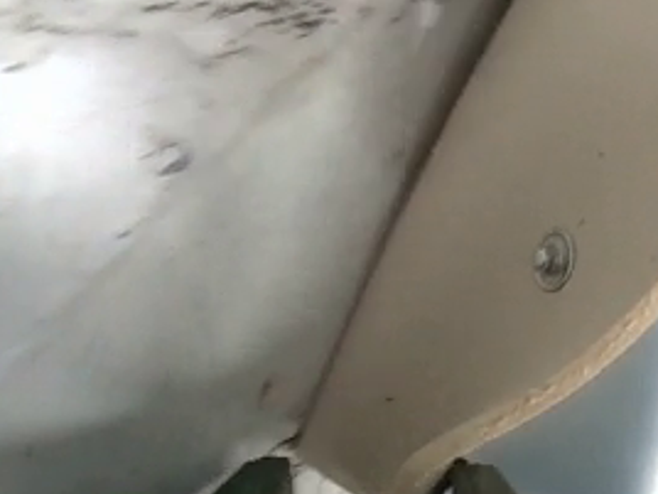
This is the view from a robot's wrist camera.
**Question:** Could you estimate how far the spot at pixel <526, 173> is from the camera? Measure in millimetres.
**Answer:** Roughly 145 millimetres.

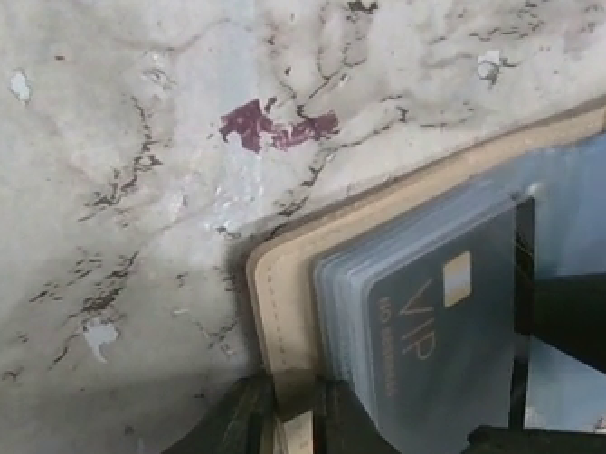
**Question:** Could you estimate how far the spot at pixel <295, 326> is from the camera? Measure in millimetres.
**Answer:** Roughly 146 millimetres.

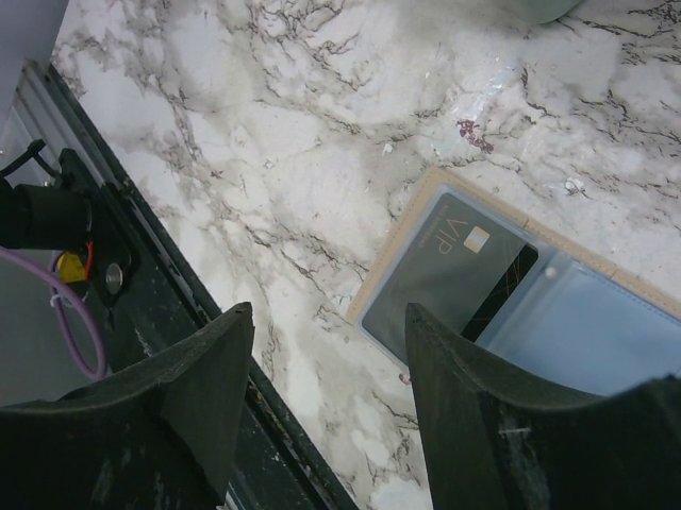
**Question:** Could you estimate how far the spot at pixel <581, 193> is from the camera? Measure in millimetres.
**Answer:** Roughly 188 millimetres.

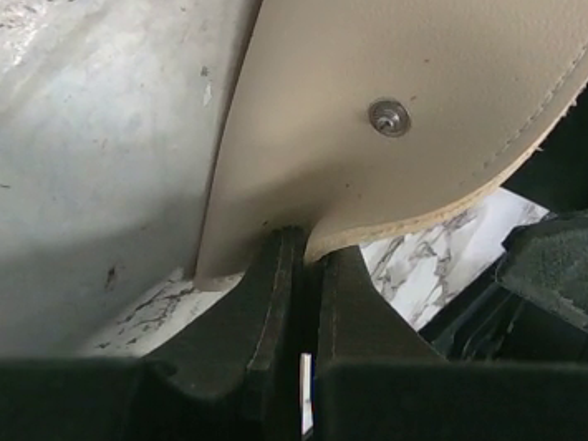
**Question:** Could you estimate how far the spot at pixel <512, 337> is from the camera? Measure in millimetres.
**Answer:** Roughly 459 millimetres.

